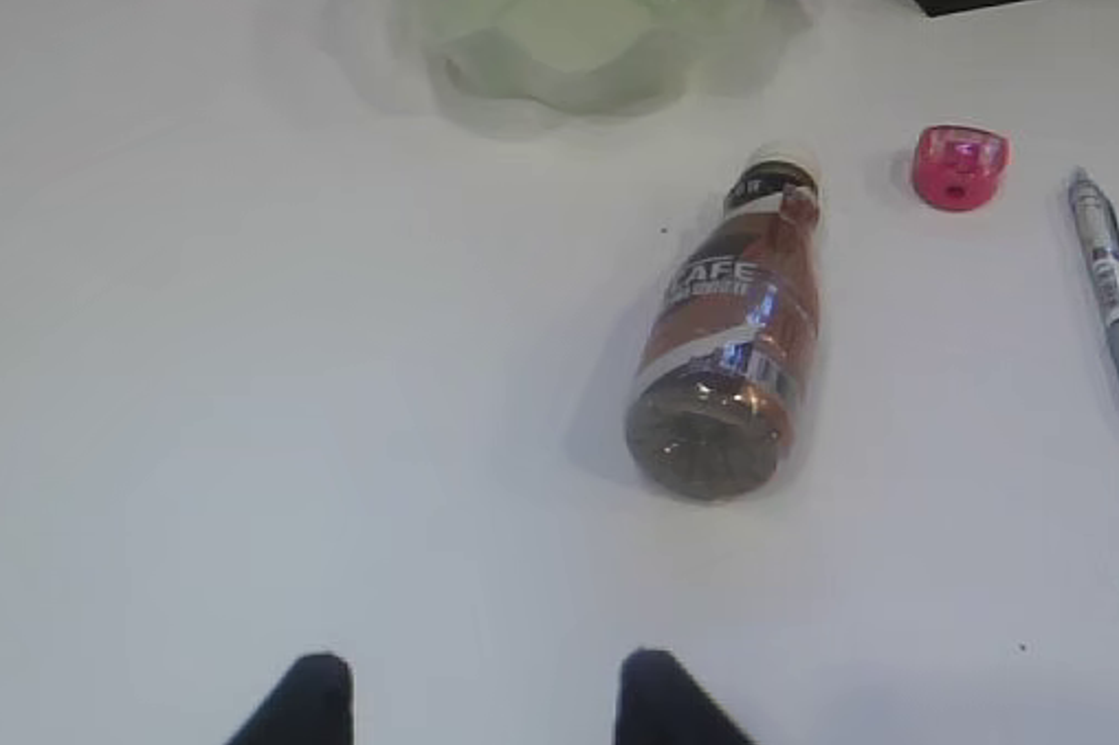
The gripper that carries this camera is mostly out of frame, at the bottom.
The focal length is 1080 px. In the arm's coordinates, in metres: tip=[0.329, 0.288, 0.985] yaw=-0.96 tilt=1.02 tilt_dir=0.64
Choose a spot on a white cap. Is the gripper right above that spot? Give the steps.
White cap: pixel (792, 152)
Spot straight below the gripper: below the image
Offset right in the image ≈ 0.123 m
Offset up in the image ≈ 0.326 m
Image right, in the arm's axes = (cos(yaw), sin(yaw)) = (cos(-0.96), sin(-0.96)) = (0.574, -0.819)
Image up, in the arm's axes = (-sin(yaw), cos(yaw)) = (0.819, 0.574)
Move = offset right * image right + offset up * image up = 0.123 * (0.574, -0.819) + 0.326 * (0.819, 0.574) = (0.338, 0.086) m
New position = tip + move = (0.329, 0.288) + (0.338, 0.086) = (0.667, 0.374) m
Distance to move = sqrt(0.338^2 + 0.086^2) = 0.349 m
Lined up (within 0.02 m)? 0.349 >= 0.02, so no
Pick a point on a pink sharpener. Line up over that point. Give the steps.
Pink sharpener: pixel (961, 161)
Spot straight below the gripper: below the image
Offset right in the image ≈ 0.203 m
Offset up in the image ≈ 0.342 m
Image right, in the arm's axes = (cos(yaw), sin(yaw)) = (cos(-0.96), sin(-0.96)) = (0.574, -0.819)
Image up, in the arm's axes = (-sin(yaw), cos(yaw)) = (0.819, 0.574)
Move = offset right * image right + offset up * image up = 0.203 * (0.574, -0.819) + 0.342 * (0.819, 0.574) = (0.397, 0.030) m
New position = tip + move = (0.329, 0.288) + (0.397, 0.030) = (0.726, 0.318) m
Distance to move = sqrt(0.397^2 + 0.030^2) = 0.398 m
Lined up already (within 0.02 m)? 0.398 >= 0.02, so no
